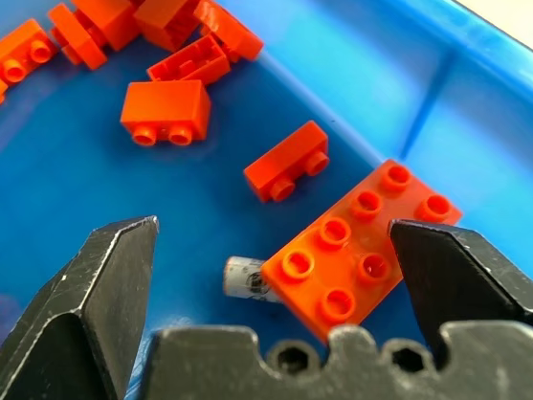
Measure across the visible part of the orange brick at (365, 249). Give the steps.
Real span ≈ 3.0 cm
Edge pixels: (328, 210), (398, 283)
Span in the image = √((398 − 328)² + (283 − 210)²) = 101 px
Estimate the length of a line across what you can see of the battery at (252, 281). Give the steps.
Real span ≈ 1.3 cm
Edge pixels: (250, 297), (256, 258)
Span in the image = √((256 − 250)² + (297 − 258)²) = 39 px
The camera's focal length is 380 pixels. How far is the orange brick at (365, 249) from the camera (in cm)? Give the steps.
Depth = focal length × real span / span in the image = 380 × 3.0 / 101 = 11.3 cm
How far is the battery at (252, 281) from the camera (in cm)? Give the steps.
Depth = focal length × real span / span in the image = 380 × 1.3 / 39 = 12.7 cm
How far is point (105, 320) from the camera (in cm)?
6.5
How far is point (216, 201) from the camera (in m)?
0.15
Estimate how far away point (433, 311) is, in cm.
8.3
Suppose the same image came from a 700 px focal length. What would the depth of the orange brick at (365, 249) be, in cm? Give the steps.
Depth = focal length × real span / span in the image = 700 × 3.0 / 101 = 20.8 cm
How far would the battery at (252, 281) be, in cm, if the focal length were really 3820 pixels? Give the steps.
Depth = focal length × real span / span in the image = 3820 × 1.3 / 39 = 127.3 cm
